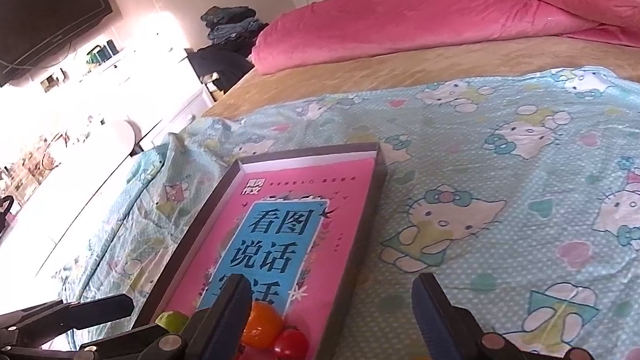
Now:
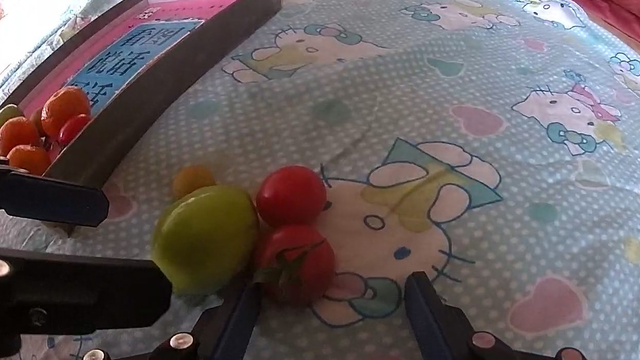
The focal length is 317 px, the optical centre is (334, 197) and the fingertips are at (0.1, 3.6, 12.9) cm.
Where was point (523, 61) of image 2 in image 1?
[588, 167]
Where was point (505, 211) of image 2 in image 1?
[602, 318]
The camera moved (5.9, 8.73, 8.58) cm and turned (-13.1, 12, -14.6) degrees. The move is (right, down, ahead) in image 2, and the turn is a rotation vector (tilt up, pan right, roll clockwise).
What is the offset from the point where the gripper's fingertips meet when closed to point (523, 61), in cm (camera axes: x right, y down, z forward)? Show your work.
Match in image 1: (588, 167)
Lens distortion: too large to triangulate
Depth by eye ≈ 22.4 cm
Right of the camera ≈ 16.8 cm
Down from the camera ≈ -12.0 cm
From the fingertips = (right, down, depth) − fingertips = (16.8, -12.0, 22.4) − (0.1, 3.6, 12.9) = (16.7, -15.6, 9.5) cm
Is that point where the fingertips would close? no
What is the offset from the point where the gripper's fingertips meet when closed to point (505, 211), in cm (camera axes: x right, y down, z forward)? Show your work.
Match in image 1: (602, 318)
Lens distortion: too large to triangulate
Depth by eye ≈ 13.7 cm
Right of the camera ≈ 8.3 cm
Down from the camera ≈ 0.7 cm
From the fingertips = (right, down, depth) − fingertips = (8.3, 0.7, 13.7) − (0.1, 3.6, 12.9) = (8.2, -2.9, 0.8) cm
Is that point where the fingertips would close? no
